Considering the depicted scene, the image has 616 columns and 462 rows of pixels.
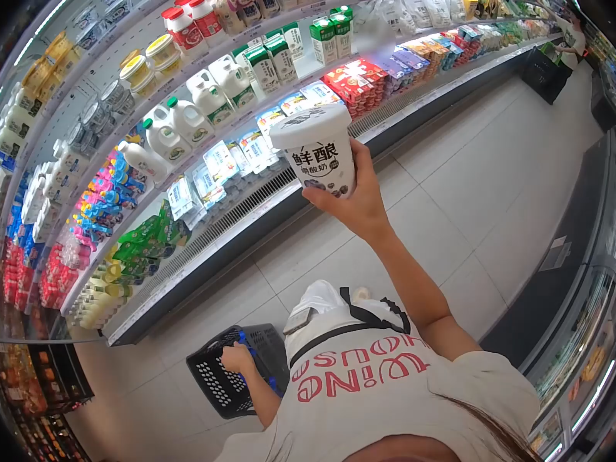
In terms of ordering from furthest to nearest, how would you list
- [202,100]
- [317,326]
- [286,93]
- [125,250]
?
1. [125,250]
2. [286,93]
3. [202,100]
4. [317,326]

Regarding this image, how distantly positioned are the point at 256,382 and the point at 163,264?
95.9 cm

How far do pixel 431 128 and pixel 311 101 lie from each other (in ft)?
3.03

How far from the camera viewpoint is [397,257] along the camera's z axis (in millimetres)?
317

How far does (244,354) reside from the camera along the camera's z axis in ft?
1.86

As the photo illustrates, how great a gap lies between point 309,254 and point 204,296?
2.475 feet

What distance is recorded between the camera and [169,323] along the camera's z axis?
4.756ft

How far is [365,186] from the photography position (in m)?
0.28

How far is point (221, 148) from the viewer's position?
1018mm

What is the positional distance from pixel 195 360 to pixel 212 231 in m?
0.69

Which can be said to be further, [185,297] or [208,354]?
[185,297]

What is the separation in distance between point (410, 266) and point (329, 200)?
159 millimetres

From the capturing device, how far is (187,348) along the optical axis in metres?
1.50

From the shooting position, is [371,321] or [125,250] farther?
[125,250]

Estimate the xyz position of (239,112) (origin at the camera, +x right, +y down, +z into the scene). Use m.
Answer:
(-0.270, -0.466, 0.819)

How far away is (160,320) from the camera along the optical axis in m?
1.43

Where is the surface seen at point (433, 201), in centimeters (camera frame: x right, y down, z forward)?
(87.8, -21.1, 149.5)

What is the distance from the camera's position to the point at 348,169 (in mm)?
276

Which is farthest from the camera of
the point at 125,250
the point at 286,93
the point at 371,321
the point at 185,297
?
the point at 185,297

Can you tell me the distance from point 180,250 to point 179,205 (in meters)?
0.29

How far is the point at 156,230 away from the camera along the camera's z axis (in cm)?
99.2

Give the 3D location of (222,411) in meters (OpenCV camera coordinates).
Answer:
(-0.440, 0.909, 0.876)
